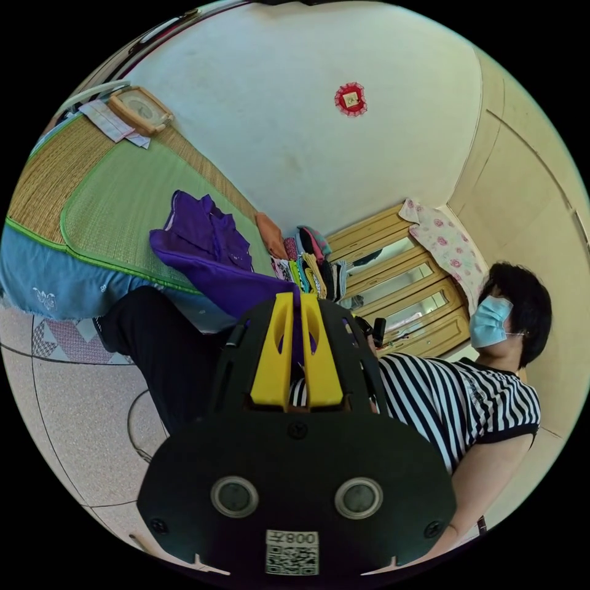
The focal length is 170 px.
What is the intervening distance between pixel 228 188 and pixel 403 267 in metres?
2.138

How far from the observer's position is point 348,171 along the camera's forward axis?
1.467m

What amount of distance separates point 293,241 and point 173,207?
1593 mm

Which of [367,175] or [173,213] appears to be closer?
[173,213]

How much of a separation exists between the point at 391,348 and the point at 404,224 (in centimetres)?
166.4

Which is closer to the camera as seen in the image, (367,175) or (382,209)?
(367,175)

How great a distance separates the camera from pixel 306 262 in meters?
1.433

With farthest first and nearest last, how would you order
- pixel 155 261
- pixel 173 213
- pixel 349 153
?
pixel 349 153 > pixel 173 213 > pixel 155 261

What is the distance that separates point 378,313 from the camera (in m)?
2.018

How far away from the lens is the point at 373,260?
7.030ft

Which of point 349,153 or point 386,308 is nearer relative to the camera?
point 349,153

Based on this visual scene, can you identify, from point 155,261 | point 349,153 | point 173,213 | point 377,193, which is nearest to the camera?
point 155,261

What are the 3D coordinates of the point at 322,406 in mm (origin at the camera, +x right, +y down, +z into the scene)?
(11, 43, 62)

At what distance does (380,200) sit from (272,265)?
1.794 m

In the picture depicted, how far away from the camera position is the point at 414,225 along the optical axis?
6.228 ft

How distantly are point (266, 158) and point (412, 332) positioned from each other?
2.355 metres

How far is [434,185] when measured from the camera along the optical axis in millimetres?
1783

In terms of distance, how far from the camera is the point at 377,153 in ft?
4.192

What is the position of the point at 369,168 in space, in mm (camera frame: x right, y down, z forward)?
(790, -1427, 1450)

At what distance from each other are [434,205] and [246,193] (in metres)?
3.154

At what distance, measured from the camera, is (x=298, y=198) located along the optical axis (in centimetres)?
165.3

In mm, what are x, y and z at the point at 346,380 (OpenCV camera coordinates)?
(21, 34, 67)

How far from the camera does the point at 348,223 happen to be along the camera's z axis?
228.1cm
